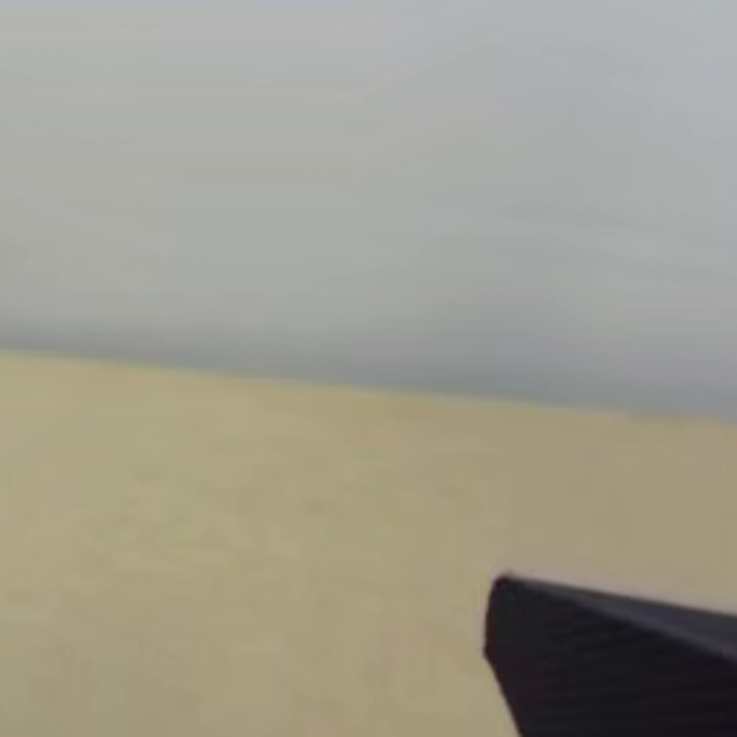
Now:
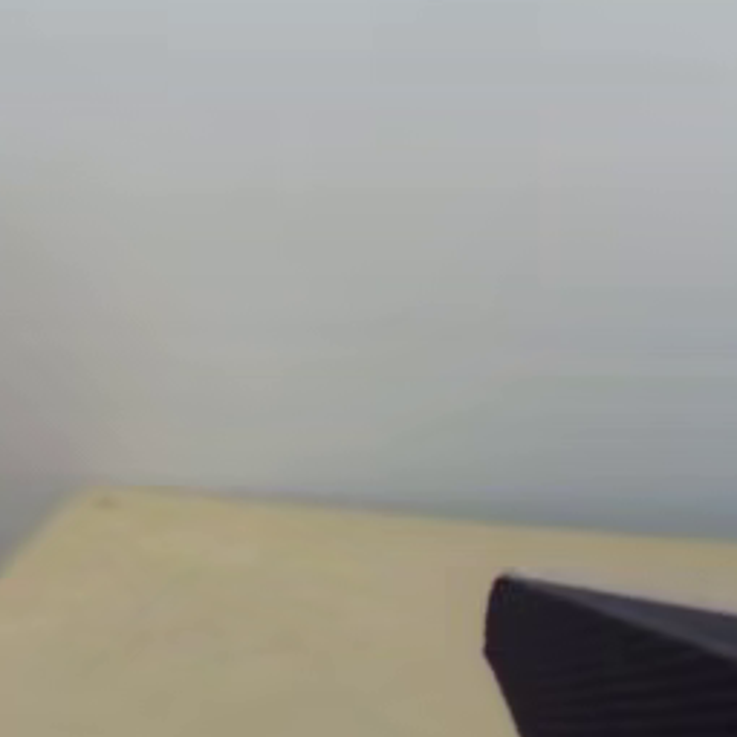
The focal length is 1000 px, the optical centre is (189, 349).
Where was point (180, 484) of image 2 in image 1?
out of view
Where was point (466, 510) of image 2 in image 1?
[92, 347]
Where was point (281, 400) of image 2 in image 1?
out of view
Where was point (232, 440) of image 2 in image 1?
out of view
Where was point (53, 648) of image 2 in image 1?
out of view
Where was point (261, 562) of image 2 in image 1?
out of view
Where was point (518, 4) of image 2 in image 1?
out of view
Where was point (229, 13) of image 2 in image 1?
out of view
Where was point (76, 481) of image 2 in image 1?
out of view
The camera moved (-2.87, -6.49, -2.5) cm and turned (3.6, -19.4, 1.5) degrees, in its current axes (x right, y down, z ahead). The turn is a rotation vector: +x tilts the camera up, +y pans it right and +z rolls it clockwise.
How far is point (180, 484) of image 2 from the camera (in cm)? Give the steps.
Match in image 1: out of view, so can't triangulate
Depth by eye ≈ 63.3 cm
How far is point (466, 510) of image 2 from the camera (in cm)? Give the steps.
Match in image 1: (92, 347)
Lens distortion: too large to triangulate
Depth by eye ≈ 58.8 cm
